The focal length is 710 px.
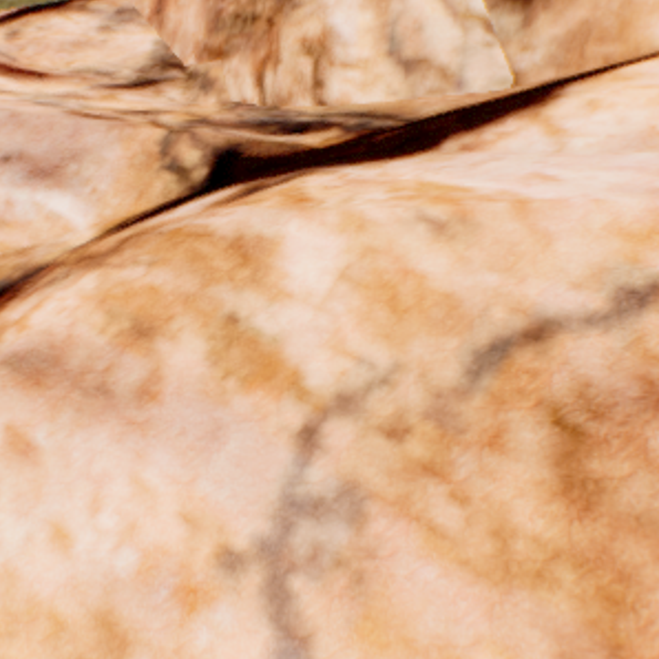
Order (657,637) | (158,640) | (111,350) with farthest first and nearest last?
(111,350), (158,640), (657,637)

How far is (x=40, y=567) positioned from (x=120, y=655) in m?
0.51

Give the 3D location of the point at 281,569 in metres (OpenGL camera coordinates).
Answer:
(-0.19, -0.88, -2.70)

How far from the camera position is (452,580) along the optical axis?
103 inches

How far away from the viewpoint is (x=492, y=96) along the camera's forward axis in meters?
5.37

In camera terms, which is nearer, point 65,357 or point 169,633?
point 169,633

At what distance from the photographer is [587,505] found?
2641mm

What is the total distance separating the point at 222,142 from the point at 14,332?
230 centimetres

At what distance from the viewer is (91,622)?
8.71 ft

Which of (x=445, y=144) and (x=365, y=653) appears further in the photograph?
(x=445, y=144)

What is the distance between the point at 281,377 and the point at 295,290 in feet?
1.57

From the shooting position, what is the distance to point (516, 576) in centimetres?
260

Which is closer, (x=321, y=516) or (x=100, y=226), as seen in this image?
(x=321, y=516)

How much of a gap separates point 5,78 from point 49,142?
2.41m

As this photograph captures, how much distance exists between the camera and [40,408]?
3.22 meters

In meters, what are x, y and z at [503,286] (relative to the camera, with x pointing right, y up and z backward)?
(0.71, 0.19, -3.12)

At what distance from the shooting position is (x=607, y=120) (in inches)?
163

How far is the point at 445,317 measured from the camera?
10.3 feet

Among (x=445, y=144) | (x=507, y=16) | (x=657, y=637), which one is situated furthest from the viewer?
(x=507, y=16)

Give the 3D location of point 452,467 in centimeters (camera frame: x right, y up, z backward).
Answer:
(44, -51, -283)

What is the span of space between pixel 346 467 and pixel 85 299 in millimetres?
1702

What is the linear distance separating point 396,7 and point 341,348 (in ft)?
12.3

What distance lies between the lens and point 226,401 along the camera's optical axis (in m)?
3.13
